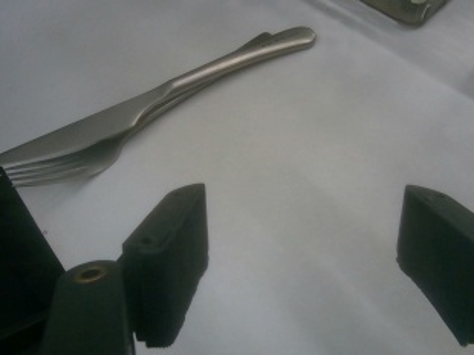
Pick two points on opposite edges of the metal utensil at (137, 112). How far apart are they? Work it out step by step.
Real size ≈ 20.6 cm
Opposite edges: (23, 163), (314, 35)
Size in the image = sqrt((314 - 23)^2 + (163 - 35)^2) = 318 px
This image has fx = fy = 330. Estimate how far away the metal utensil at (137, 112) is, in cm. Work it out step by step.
Depth = focal length * real size / size in the image = 330 * 20.6 / 318 = 21.4 cm
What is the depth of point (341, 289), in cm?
16.4
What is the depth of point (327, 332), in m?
0.157
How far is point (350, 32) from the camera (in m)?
0.233
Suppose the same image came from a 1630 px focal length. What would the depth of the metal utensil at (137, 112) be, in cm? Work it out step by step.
Depth = focal length * real size / size in the image = 1630 * 20.6 / 318 = 105.6 cm
